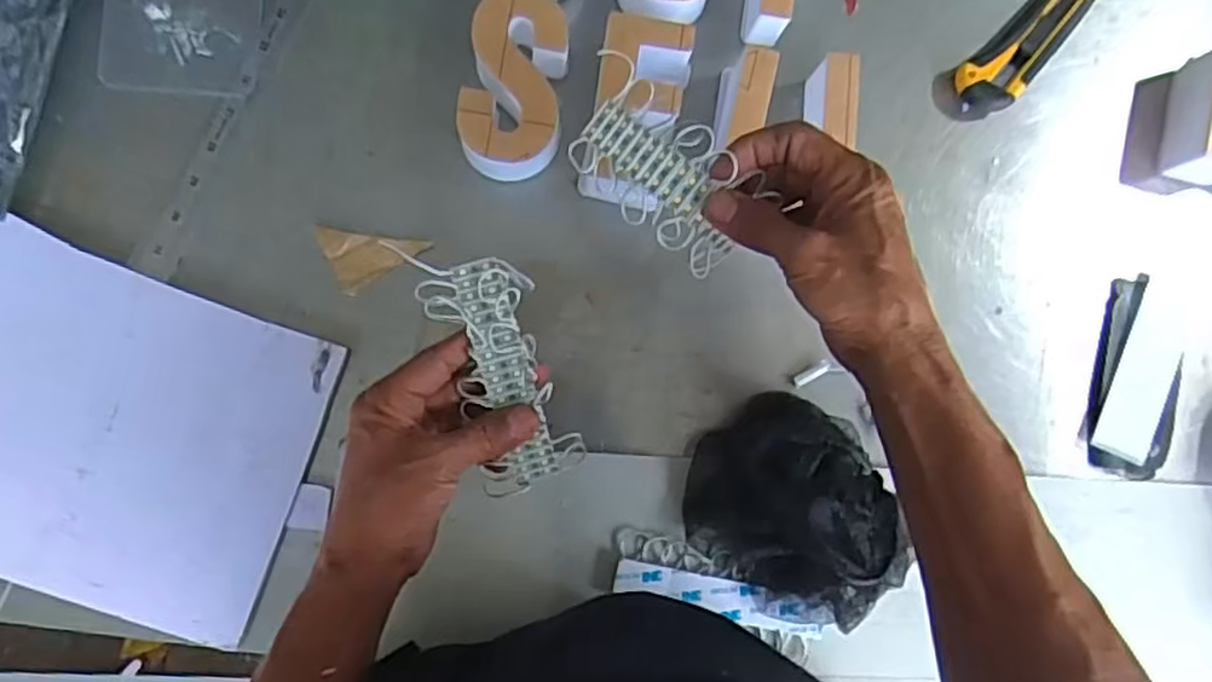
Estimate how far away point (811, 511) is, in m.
0.469
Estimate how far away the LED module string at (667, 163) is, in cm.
42.7
